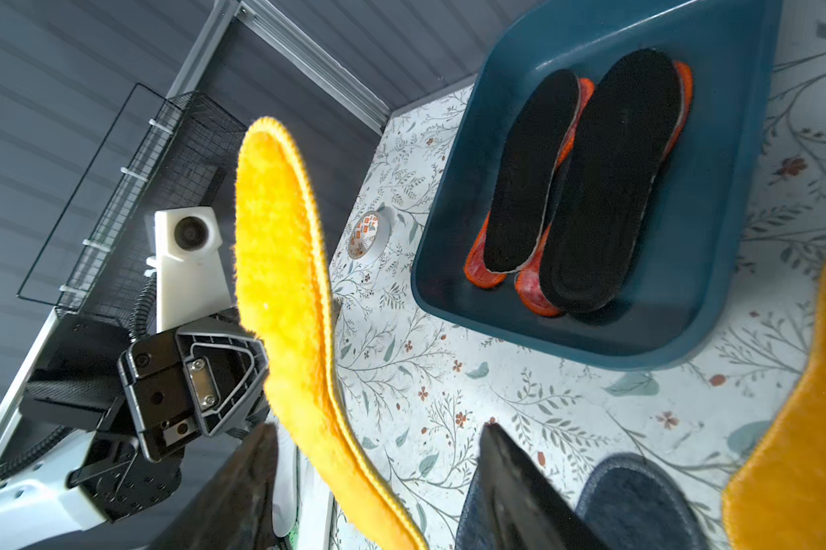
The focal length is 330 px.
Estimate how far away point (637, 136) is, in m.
0.277
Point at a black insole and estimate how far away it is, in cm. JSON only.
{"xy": [545, 119], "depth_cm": 36.5}
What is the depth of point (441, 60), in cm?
59.3
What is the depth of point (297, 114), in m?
0.725
